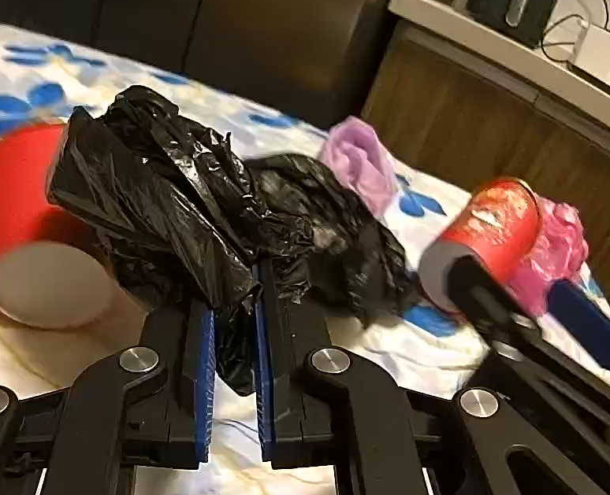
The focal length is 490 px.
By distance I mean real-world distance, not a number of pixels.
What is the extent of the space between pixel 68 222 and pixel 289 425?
0.391 ft

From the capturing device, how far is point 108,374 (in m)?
0.075

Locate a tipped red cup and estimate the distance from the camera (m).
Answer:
(28, 233), 0.148 m

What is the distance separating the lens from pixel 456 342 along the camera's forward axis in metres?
0.279

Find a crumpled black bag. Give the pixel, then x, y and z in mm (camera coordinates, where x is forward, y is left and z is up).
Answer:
(152, 201), at (104, 34, 10)

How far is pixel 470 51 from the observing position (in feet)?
2.704

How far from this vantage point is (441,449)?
7.5 centimetres

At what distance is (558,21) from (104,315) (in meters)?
1.341

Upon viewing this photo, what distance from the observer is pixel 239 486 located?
0.166 metres

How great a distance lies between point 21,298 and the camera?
15.5 centimetres

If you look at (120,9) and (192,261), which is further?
(120,9)

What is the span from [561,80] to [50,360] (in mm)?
886

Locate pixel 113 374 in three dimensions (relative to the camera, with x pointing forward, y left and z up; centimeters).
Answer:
(7.5, 3.1, -2.3)

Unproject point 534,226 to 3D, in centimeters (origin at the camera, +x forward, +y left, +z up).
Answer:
(30.6, -15.9, 0.8)

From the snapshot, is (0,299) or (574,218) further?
(574,218)

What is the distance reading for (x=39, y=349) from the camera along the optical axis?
0.170 meters

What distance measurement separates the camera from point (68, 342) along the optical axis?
0.179m

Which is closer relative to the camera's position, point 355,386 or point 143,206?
point 355,386

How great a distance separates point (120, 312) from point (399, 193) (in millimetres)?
286
